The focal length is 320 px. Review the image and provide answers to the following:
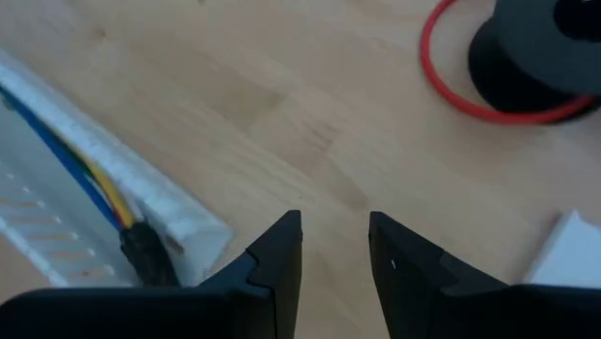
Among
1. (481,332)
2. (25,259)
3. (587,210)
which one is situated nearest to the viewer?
(481,332)

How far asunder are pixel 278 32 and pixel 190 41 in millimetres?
58

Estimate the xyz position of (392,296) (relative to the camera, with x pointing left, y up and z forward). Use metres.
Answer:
(-0.024, -0.033, 0.081)

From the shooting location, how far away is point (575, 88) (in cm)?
11.6

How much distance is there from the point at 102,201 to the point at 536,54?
0.217 metres

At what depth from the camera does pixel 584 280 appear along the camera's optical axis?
0.453 feet

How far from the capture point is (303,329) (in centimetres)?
15.7

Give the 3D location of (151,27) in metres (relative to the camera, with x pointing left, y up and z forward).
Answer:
(0.099, 0.094, 0.208)

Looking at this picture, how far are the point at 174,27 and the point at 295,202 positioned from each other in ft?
0.460

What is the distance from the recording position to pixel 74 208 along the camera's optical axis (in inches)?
7.08

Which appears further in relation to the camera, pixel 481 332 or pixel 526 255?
pixel 526 255

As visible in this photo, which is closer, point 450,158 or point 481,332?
point 481,332

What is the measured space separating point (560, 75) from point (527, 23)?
2.5cm

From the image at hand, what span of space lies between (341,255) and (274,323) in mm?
103

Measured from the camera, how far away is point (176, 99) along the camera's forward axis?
19.2cm

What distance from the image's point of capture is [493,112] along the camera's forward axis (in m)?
0.151

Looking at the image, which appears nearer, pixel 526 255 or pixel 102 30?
pixel 526 255

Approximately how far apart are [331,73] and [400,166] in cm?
6.6

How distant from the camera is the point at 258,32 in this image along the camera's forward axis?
19.3cm

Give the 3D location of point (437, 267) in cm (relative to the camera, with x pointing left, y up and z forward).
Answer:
(-2.9, -2.1, 6.6)

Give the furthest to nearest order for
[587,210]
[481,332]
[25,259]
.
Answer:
[25,259] → [587,210] → [481,332]

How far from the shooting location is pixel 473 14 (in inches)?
6.69

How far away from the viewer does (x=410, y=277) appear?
0.228ft
